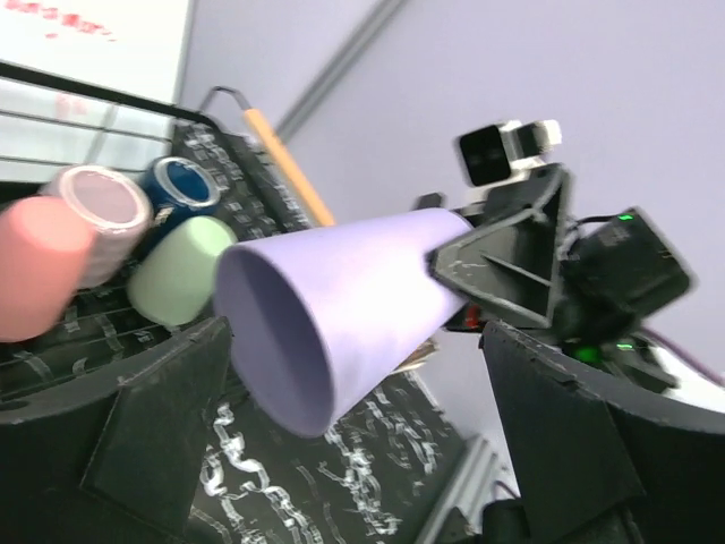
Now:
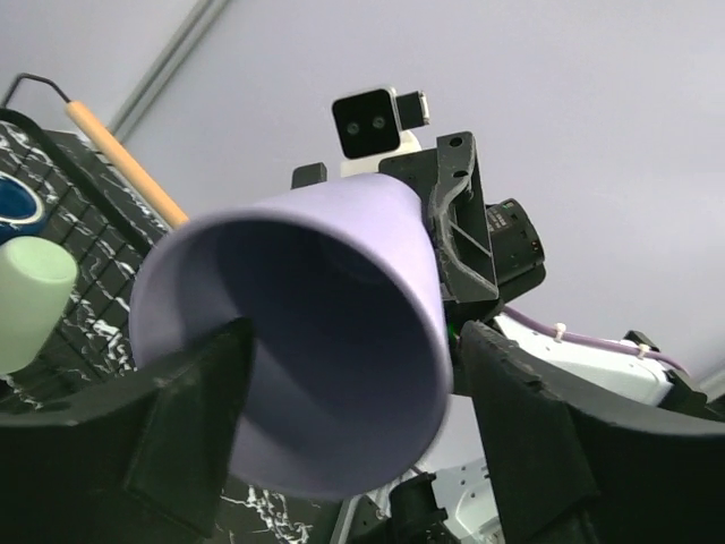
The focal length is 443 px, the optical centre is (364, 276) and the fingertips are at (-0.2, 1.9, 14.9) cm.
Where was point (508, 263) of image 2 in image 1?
[633, 276]
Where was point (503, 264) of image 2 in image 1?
[627, 277]
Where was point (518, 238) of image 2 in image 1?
[642, 249]
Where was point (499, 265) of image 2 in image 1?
[615, 281]
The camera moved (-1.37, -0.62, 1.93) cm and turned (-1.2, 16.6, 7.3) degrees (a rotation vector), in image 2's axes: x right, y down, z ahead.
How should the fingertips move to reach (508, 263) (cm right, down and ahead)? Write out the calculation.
Match in image 1: (633, 276)
Lens distortion: too large to triangulate
Estimated depth ~ 31.4 cm
Right of the camera = (x - centre x) * depth / focal length = (508 - 364) * 31.4 / 443 = 10.2 cm
Down from the camera = (y - centre y) * depth / focal length = (263 - 276) * 31.4 / 443 = -0.9 cm
Offset = (right, down, depth) - fingertips = (10.2, -0.9, 31.4) - (-0.2, 1.9, 14.9) = (10.4, -2.8, 16.5) cm
Between the fingers? no
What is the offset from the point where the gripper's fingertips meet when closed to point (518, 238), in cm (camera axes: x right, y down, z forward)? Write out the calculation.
Match in image 1: (642, 249)
Lens distortion: too large to triangulate
Estimated depth ~ 31.1 cm
Right of the camera = (x - centre x) * depth / focal length = (518 - 364) * 31.1 / 443 = 10.8 cm
Down from the camera = (y - centre y) * depth / focal length = (238 - 276) * 31.1 / 443 = -2.7 cm
Offset = (right, down, depth) - fingertips = (10.8, -2.7, 31.1) - (-0.2, 1.9, 14.9) = (11.0, -4.6, 16.2) cm
Between the fingers? no
